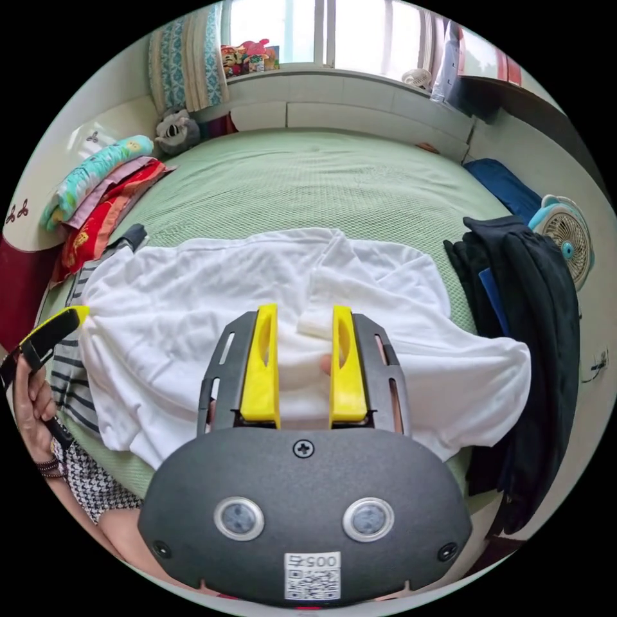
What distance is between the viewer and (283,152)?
0.517 metres

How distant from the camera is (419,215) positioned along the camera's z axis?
310 millimetres

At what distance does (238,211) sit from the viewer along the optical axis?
0.307 meters

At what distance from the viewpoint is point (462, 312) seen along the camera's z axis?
211mm

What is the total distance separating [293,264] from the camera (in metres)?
0.241

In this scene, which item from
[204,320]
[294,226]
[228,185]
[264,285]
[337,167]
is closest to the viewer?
[204,320]

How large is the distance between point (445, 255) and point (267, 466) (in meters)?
0.366

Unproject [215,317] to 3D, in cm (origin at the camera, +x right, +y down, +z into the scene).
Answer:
(-10.7, 0.5, 18.7)

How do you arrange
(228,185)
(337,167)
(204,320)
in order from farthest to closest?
1. (337,167)
2. (228,185)
3. (204,320)

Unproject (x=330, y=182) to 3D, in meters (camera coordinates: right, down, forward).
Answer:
(0.049, -0.315, 0.367)

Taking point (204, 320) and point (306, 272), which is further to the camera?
point (306, 272)

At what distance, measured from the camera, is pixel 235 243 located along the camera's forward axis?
264mm

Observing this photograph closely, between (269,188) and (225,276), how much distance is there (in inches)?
10.18

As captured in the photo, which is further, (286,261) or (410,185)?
(410,185)

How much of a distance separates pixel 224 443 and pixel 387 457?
0.050m

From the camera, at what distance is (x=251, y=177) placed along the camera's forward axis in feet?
1.269

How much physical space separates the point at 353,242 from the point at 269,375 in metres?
0.244

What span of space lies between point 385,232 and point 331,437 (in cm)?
32.1

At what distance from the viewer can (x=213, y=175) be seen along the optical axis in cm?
42.5

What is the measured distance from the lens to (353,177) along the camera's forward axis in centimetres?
39.5

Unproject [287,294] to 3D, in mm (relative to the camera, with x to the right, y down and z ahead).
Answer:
(-28, -22, 220)

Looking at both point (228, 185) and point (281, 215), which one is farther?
point (228, 185)

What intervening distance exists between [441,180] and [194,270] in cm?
85.0
